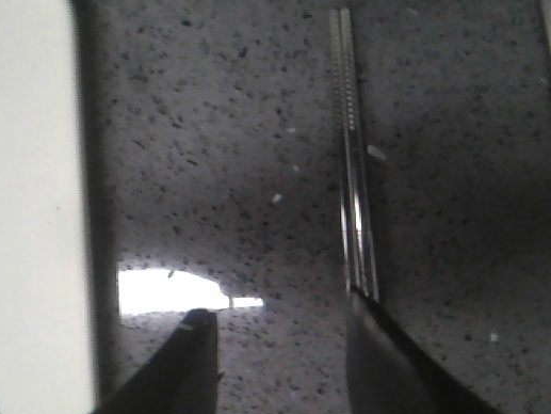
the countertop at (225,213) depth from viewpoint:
19 centimeters.
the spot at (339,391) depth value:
19 centimeters.
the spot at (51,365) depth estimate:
19 centimeters.
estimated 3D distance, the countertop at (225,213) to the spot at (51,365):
8 centimeters.
